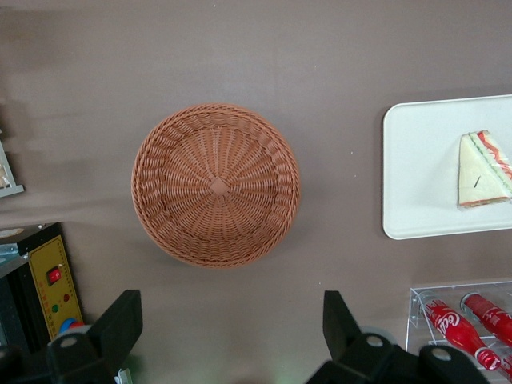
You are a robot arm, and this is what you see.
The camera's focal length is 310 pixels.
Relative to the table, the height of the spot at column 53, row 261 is 6 centimetres.
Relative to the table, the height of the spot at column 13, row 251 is 12 centimetres.
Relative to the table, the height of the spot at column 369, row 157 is 0 centimetres.
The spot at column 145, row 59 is 0 centimetres above the table.
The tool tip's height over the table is 44 centimetres.
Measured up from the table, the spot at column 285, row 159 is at 5 centimetres.
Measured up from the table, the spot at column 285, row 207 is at 4 centimetres.
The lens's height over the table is 59 centimetres.
